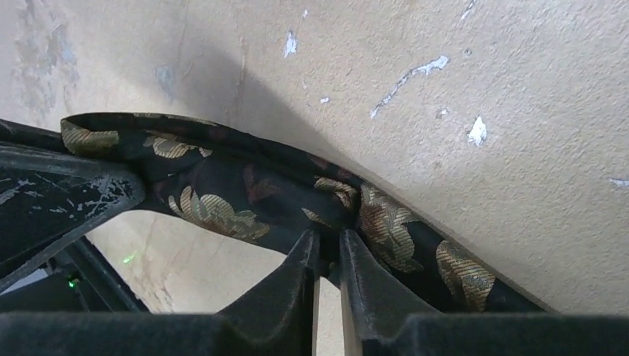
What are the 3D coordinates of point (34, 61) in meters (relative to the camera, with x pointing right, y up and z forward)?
(-0.196, 0.082, 0.316)

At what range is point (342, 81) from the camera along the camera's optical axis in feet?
0.461

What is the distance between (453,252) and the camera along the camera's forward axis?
0.123 m

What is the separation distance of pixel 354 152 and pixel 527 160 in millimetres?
55

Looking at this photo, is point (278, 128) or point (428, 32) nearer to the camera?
point (428, 32)

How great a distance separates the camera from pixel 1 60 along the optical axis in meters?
0.362

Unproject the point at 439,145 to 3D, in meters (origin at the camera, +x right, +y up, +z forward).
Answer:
(0.036, 0.009, 0.124)

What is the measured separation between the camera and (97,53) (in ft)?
0.811

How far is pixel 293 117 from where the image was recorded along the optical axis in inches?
6.28

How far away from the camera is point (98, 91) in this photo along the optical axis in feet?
0.858

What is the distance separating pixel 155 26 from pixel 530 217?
0.176m

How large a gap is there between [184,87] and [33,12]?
0.544ft

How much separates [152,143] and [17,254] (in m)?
0.054

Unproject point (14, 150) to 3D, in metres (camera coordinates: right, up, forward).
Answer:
(-0.087, 0.008, 0.129)

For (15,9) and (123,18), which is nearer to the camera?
(123,18)

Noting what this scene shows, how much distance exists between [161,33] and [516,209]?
16.8 cm

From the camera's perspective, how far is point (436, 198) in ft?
0.423

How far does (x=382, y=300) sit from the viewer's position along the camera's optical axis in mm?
84

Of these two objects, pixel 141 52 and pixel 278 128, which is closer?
pixel 278 128

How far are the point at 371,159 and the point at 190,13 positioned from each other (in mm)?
101

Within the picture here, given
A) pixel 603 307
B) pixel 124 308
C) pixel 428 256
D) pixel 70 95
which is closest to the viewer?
pixel 603 307

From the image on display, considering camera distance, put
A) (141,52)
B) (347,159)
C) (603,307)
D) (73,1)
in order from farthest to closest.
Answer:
1. (73,1)
2. (141,52)
3. (347,159)
4. (603,307)

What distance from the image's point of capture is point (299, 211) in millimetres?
141
